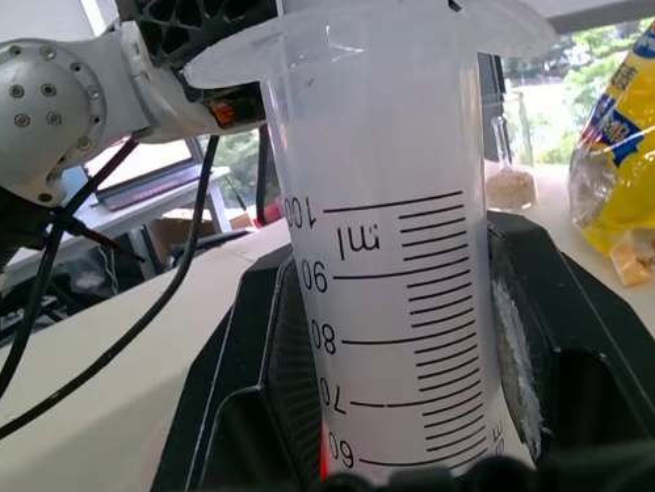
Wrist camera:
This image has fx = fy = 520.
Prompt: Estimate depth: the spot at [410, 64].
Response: 7.2 cm.

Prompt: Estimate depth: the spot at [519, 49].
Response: 8.1 cm.

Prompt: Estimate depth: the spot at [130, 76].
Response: 21.3 cm.

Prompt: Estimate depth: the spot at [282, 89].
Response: 7.9 cm.

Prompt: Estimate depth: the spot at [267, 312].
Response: 7.6 cm.

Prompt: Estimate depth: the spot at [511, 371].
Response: 7.8 cm.

